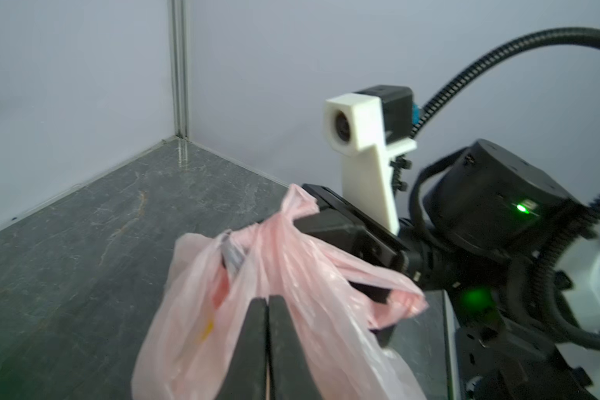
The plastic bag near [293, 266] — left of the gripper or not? no
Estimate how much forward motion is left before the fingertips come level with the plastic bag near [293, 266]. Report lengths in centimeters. 3.5cm
